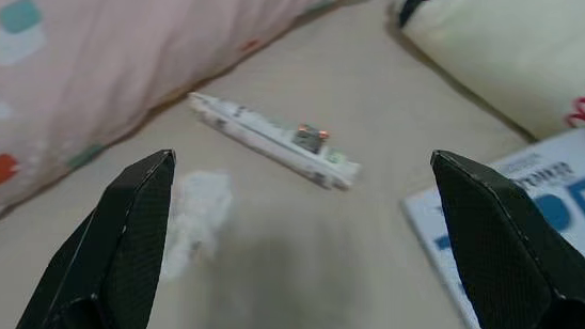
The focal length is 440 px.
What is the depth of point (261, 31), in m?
0.373
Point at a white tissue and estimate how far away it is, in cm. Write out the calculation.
Position in the image: (202, 204)
Edge pixels: (185, 268), (210, 172)
Size in the image = √((210 - 185)² + (268 - 172)²) = 99 px
Real size ≈ 7.1 cm
Distance = focal length × real size / size in the image = 440 × 7.1 / 99 = 31.6 cm
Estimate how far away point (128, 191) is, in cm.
8.5
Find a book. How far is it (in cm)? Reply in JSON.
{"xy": [560, 171], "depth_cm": 31.3}
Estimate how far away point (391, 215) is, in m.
0.324
